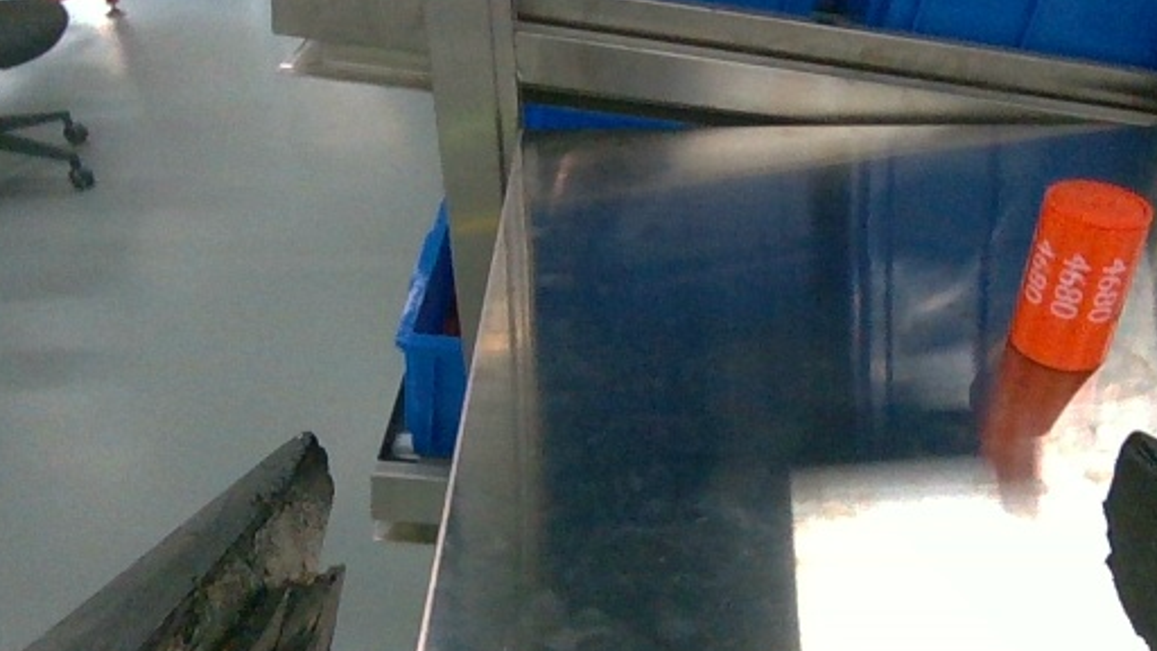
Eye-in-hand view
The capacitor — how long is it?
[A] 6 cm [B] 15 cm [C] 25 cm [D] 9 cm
D
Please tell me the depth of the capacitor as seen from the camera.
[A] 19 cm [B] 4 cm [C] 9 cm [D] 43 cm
D
